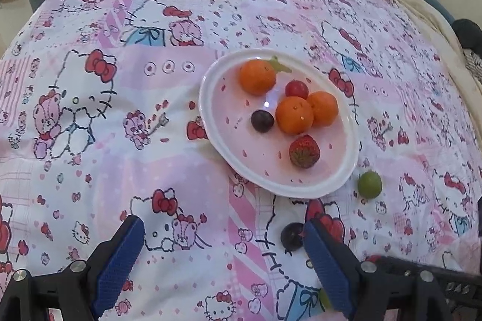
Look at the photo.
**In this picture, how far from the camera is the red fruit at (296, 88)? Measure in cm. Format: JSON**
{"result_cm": 25.9}

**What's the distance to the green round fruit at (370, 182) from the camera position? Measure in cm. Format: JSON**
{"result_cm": 22.4}

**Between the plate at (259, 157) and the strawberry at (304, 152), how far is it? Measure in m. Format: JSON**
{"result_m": 0.047}

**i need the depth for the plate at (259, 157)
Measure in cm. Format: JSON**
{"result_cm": 23.5}

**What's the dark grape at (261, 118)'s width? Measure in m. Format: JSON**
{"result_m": 0.026}

